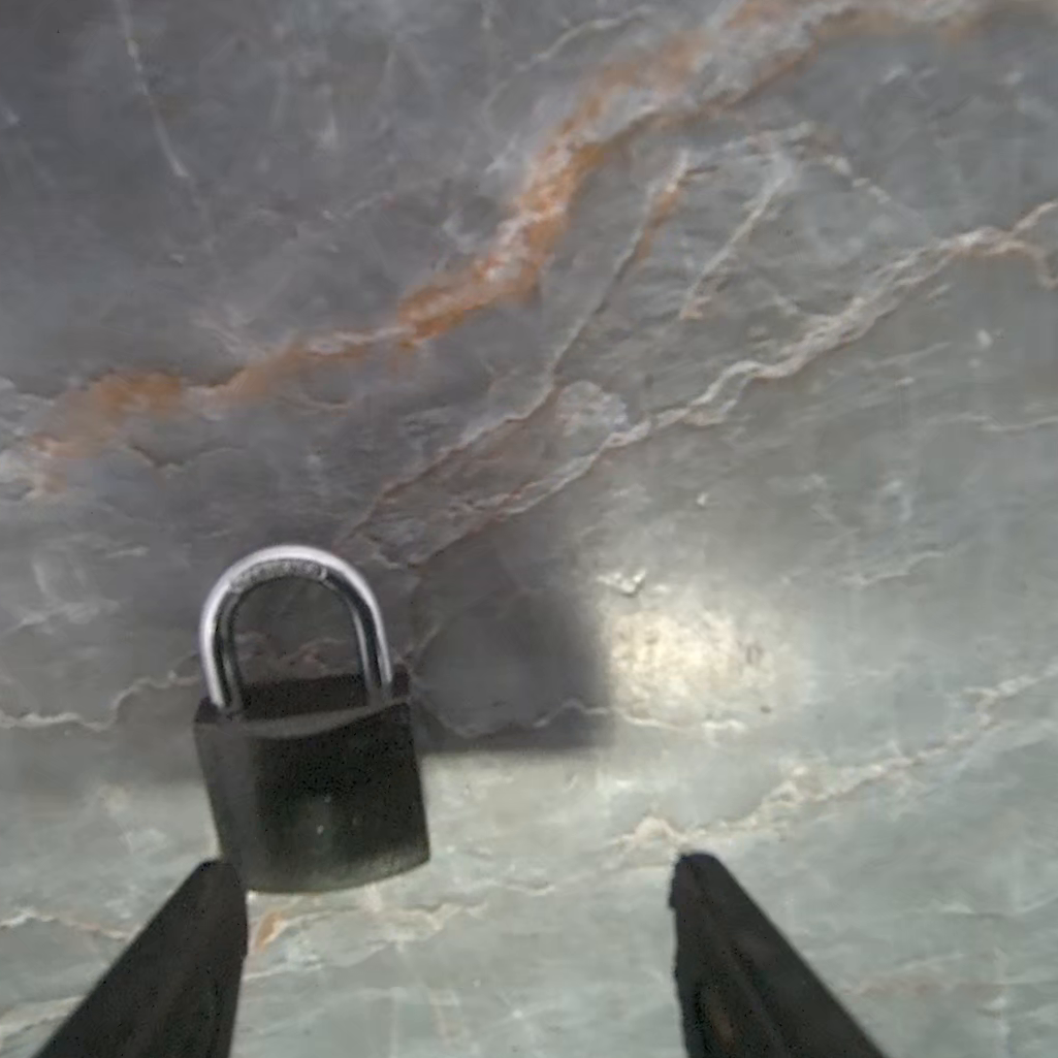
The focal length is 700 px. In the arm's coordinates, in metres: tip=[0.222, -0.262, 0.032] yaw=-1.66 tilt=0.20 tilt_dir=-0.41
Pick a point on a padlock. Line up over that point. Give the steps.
Padlock: at (311, 765)
Spot straight below the gripper: (431, 835)
Error right in the picture ≈ -0.017 m
Error up in the picture ≈ 0.015 m
Picture right, in the arm's axes = (cos(yaw), sin(yaw)) = (cos(-1.66), sin(-1.66)) = (-0.089, -0.996)
Picture up, in the arm's axes = (-sin(yaw), cos(yaw)) = (0.996, -0.089)
Move = error right × picture right + error up × picture up = -0.017 × (-0.089, -0.996) + 0.015 × (0.996, -0.089) = (0.016, 0.016) m
Target = tip + move = (0.222, -0.262) + (0.016, 0.016) = (0.238, -0.246) m
Distance to move = √(0.016² + 0.016²) = 0.023 m
Already lined up (within 0.02 m)? 0.023 ≥ 0.02, so no
